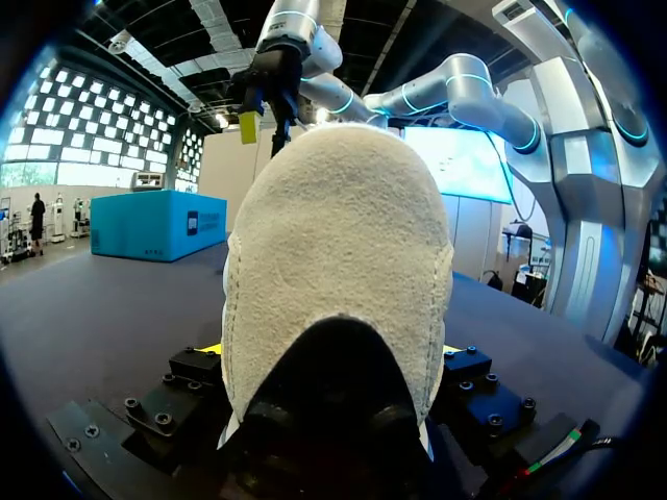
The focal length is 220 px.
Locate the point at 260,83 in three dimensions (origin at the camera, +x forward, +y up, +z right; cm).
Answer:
(21.8, 23.0, -9.6)

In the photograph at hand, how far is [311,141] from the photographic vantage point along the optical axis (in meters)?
0.070

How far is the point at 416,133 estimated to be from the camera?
1.764m

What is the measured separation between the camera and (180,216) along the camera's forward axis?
1.216ft

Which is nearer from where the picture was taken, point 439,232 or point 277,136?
point 439,232

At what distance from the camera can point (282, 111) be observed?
29.6cm

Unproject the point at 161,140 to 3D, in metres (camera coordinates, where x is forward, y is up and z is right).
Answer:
(4.154, 3.237, -4.804)

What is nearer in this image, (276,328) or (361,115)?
(276,328)

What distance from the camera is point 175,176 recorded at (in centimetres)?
483.6

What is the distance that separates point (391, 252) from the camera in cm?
6.6

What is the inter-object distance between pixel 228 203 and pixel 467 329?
2.654 metres

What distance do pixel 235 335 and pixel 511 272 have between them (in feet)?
10.408

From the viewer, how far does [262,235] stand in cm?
6.9

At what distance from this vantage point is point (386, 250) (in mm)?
66

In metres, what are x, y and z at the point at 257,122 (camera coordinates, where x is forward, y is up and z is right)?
(0.214, 0.156, -0.087)

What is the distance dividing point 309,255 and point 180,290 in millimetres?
258

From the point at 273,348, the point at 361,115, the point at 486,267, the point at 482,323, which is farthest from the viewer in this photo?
the point at 486,267

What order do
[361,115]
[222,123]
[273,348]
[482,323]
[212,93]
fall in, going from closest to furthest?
[273,348] → [482,323] → [361,115] → [212,93] → [222,123]

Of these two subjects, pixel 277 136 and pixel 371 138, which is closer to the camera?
pixel 371 138

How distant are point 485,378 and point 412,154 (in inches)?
3.78

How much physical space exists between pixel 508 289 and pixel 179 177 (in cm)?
768.8

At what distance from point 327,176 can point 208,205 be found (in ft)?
1.861

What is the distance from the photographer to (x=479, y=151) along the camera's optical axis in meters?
1.433
